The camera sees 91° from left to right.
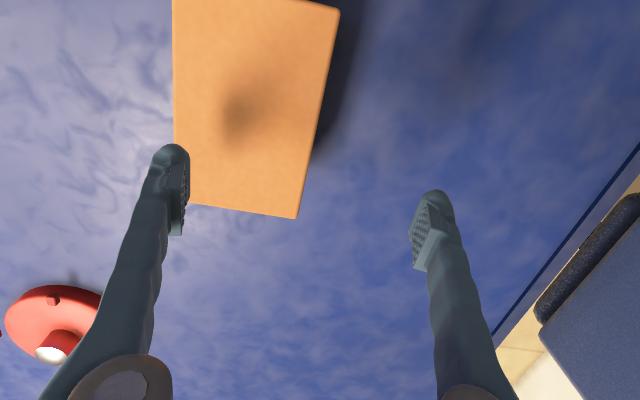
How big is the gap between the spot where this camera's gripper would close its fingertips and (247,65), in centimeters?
8.2

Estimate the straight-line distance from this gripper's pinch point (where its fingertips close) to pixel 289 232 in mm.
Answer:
182

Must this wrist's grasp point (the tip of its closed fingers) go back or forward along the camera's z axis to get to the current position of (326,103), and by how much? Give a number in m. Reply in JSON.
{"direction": "forward", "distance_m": 0.106}

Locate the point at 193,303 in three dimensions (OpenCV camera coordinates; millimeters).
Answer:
(-161, 132, 401)

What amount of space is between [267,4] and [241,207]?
12.9cm

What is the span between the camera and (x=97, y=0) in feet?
0.783

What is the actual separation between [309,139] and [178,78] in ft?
0.280

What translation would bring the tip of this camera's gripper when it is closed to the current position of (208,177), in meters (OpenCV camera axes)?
(-0.070, -0.011, 0.040)

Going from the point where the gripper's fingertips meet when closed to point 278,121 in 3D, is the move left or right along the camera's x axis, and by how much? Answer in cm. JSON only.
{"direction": "left", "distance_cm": 1.9}

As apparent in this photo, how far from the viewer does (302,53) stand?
18.0 cm

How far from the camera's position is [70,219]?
333 mm

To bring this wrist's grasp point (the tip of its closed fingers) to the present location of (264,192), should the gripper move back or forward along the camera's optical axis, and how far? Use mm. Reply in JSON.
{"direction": "forward", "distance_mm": 47}

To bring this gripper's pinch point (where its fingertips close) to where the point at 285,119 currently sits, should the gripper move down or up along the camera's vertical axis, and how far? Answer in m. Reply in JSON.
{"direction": "up", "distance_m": 0.047}

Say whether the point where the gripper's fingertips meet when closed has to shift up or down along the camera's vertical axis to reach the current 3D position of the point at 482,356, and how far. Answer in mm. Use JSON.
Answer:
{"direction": "down", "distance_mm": 48}

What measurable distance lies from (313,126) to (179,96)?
83 millimetres

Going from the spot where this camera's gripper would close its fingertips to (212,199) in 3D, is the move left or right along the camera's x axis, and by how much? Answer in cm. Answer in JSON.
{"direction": "left", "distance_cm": 7.0}

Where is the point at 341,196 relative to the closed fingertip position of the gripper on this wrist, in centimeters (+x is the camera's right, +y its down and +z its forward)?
(3.0, 0.1, 15.4)

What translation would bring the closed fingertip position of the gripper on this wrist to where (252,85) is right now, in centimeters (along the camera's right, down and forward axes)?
(-3.3, -6.4, 1.1)

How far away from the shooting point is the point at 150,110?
28.0 centimetres

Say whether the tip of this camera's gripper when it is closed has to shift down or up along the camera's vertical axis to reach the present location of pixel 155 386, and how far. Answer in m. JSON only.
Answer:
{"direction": "down", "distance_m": 0.041}
